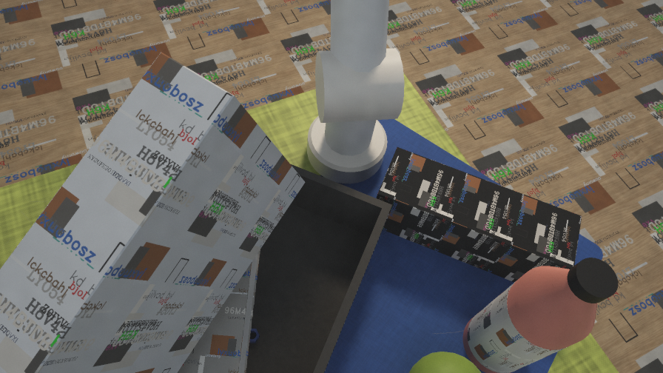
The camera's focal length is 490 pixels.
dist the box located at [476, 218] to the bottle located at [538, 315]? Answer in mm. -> roughly 148 millimetres
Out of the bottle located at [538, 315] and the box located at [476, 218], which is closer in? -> the bottle
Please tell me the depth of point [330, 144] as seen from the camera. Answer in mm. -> roughly 589 millimetres
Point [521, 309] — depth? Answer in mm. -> roughly 395 millimetres
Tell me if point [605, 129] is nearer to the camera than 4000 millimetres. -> yes
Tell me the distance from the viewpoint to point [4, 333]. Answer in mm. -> roughly 235 millimetres
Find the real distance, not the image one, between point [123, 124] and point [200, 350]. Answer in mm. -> roughly 232 millimetres
